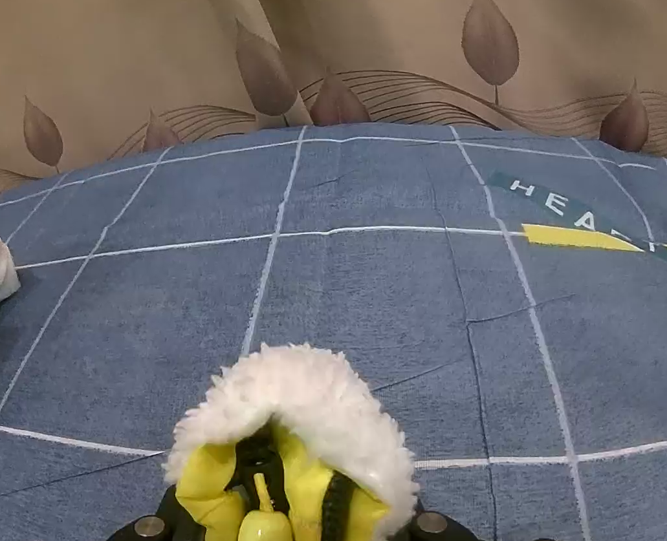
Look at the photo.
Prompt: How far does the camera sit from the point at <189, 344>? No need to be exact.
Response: 0.16 meters

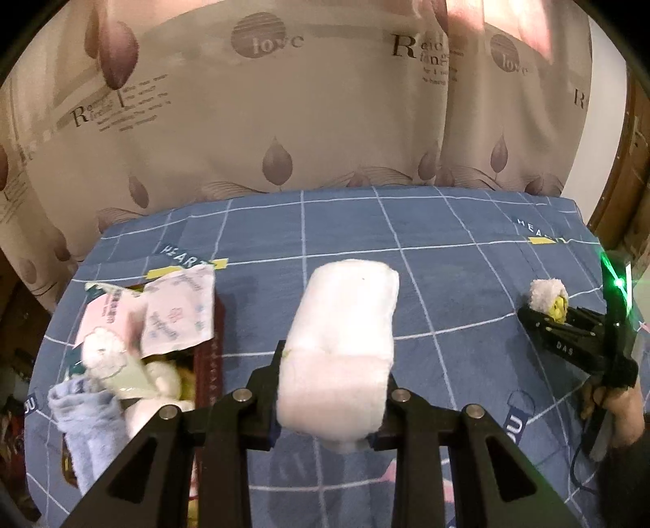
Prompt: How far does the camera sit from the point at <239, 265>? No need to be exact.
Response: 0.30 meters

